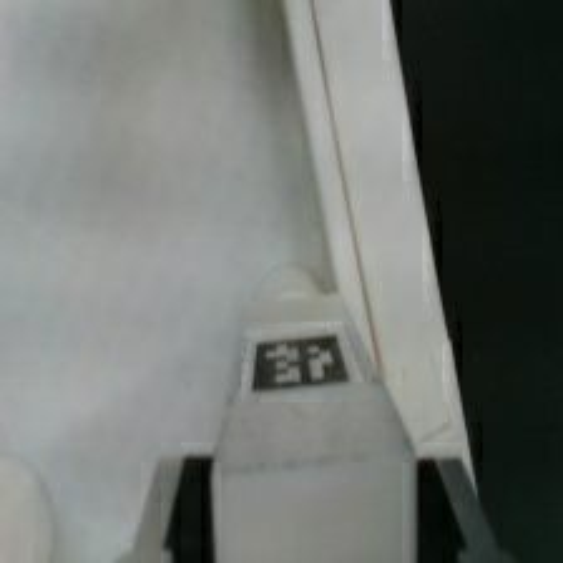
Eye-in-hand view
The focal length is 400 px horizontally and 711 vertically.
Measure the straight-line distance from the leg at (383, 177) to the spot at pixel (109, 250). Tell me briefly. Best guess: 3.8 in.
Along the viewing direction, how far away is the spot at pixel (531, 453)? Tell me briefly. Roughly 6.1 in from the viewpoint.
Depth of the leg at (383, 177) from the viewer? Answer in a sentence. I'd say 4.6 in.
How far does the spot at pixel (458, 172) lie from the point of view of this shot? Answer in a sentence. It's about 5.6 in away.
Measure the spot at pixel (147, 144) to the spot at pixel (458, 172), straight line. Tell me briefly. ~4.3 in
